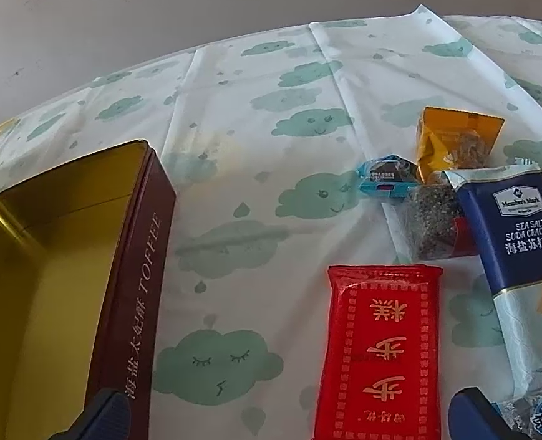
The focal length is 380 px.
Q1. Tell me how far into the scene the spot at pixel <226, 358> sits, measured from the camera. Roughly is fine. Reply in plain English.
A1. Looks like 7 in.

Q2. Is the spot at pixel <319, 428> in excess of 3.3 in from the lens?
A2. yes

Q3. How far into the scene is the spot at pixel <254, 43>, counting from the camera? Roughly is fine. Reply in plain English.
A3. Estimated at 20 in.

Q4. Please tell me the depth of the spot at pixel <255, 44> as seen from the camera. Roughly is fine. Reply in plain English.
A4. Depth: 19 in.

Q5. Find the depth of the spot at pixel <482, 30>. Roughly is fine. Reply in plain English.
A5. About 17 in.

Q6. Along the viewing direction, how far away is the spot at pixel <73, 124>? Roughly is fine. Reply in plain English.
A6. The camera is 18 in from the spot at pixel <73, 124>.

